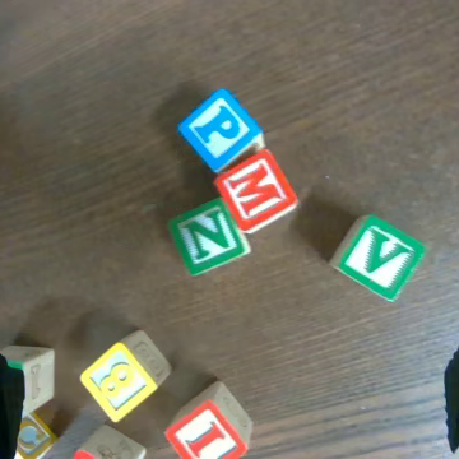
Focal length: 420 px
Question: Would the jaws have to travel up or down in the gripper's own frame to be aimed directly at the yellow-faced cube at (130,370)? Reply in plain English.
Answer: For pointing at the yellow-faced cube at (130,370), the required vertical shift in the gripper's own frame is down.

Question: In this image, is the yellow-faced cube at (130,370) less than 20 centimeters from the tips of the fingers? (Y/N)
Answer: Y

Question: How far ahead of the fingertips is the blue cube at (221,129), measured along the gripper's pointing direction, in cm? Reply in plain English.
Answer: Counting only the direction the gripper points, the blue cube at (221,129) is ahead of the jaw tips by 13.2 centimeters.

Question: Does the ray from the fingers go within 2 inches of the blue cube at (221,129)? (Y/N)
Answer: Y

